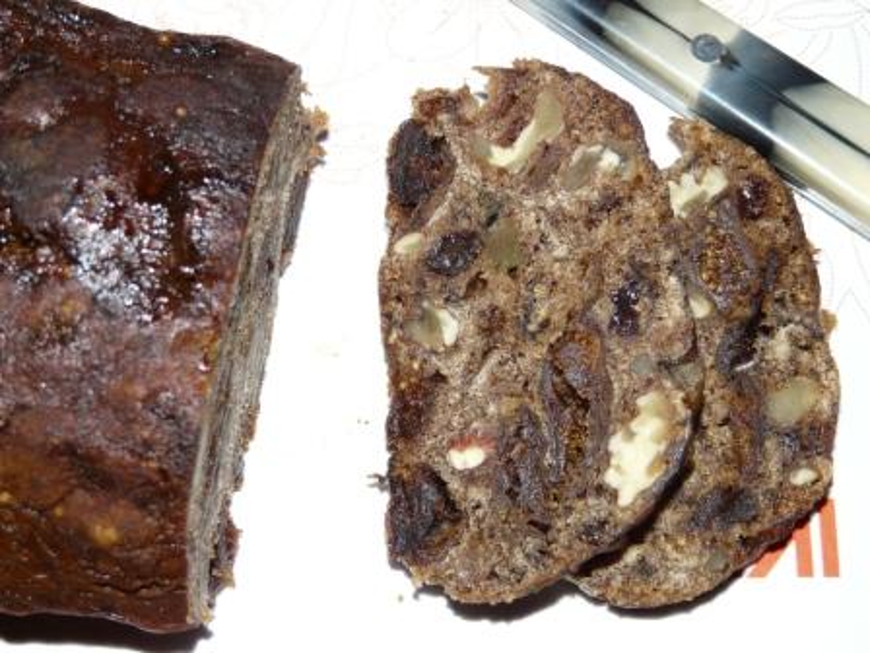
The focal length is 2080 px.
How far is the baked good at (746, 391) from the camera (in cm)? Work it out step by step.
Opposite edges: (749, 146), (645, 607)
Physical span ≈ 10.6 cm
Span in pixels = √((749 − 645)² + (607 − 146)²) = 473 px
Depth = focal length × physical span ÷ span in pixels = 2080 × 10.6 ÷ 473 = 46.6 cm
